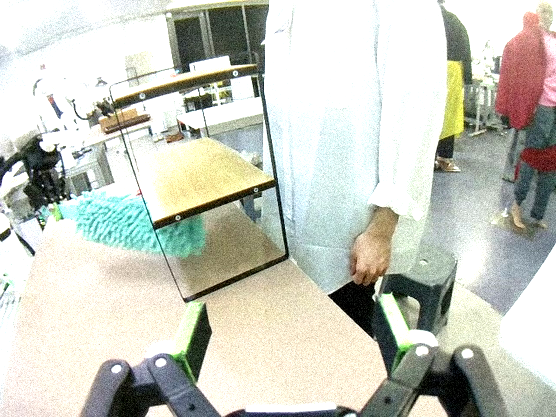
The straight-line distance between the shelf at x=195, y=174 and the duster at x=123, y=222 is 16.6 cm.
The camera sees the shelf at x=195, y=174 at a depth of 58.2 cm.
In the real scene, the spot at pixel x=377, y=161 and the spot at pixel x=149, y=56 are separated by 605.3 cm, point to point.
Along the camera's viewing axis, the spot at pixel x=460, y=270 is 152.4 cm out.
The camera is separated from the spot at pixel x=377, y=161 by 55.1 cm.
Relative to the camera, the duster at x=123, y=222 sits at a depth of 52.7 cm.
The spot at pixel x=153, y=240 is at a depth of 53.1 cm.
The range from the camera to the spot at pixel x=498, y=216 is 187.2 cm.
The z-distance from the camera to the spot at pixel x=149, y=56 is 512.5 cm.
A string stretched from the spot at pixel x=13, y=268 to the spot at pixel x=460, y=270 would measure 205.3 cm.
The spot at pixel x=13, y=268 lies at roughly 76.9 cm from the camera.
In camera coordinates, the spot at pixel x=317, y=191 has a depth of 59.7 cm.
